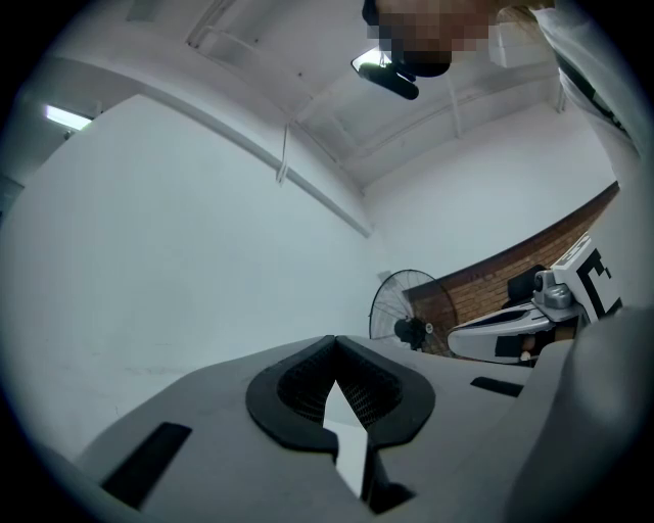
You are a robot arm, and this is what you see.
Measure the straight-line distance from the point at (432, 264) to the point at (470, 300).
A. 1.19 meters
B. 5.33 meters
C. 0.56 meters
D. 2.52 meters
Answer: C
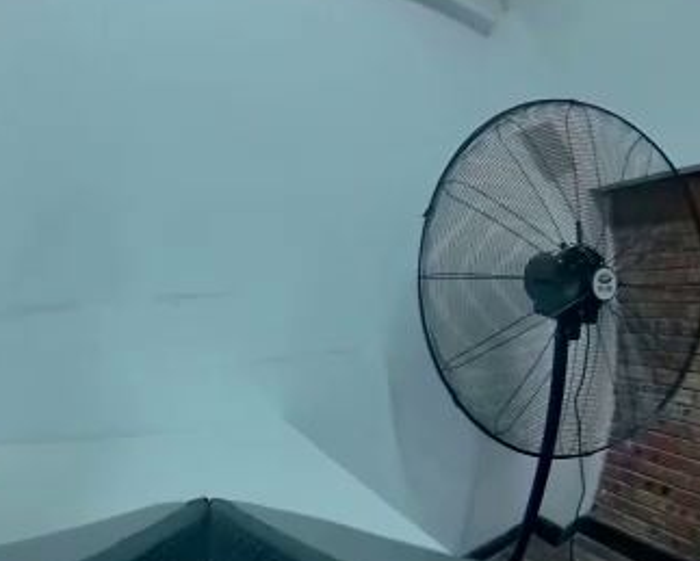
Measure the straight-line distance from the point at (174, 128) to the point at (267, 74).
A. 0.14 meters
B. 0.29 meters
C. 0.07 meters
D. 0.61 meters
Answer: B
